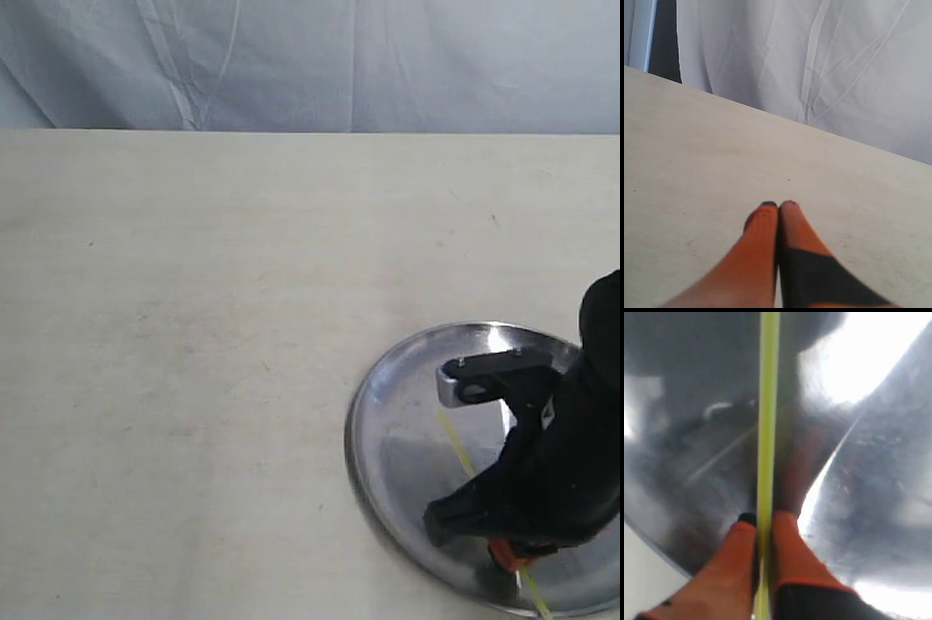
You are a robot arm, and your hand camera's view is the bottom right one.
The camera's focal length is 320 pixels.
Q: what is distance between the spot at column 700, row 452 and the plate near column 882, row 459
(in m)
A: 0.066 metres
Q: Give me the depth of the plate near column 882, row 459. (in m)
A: 0.113 metres
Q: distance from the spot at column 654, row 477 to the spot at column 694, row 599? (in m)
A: 0.069 metres
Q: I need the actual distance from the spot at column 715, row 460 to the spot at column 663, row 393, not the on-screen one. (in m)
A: 0.031 metres
